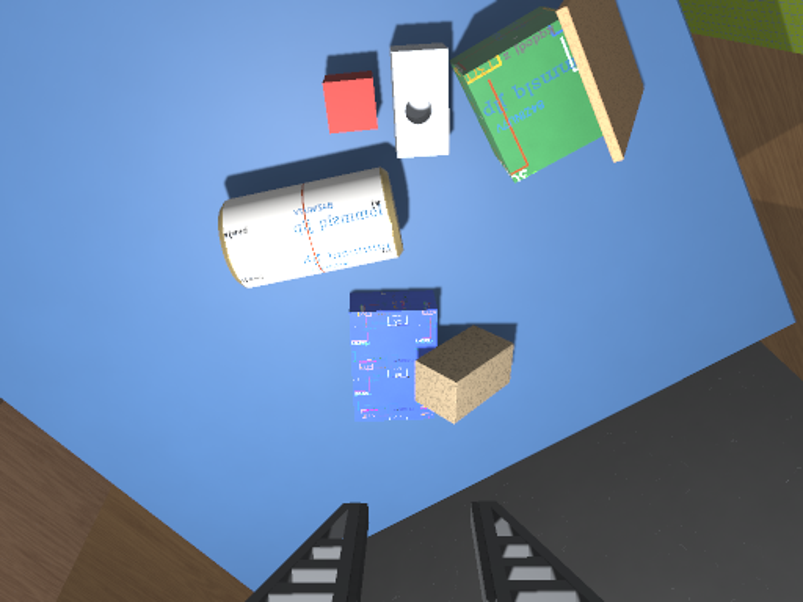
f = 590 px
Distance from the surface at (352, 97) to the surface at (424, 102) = 54 mm
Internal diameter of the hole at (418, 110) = 18 mm
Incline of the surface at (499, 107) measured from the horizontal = 0°
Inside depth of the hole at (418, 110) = 19 mm
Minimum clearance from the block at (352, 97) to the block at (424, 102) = 12 mm
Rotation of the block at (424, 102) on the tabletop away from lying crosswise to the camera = 87°
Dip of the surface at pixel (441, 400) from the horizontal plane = 47°
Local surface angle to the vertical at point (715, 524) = 0°
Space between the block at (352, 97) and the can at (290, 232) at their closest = 28 mm
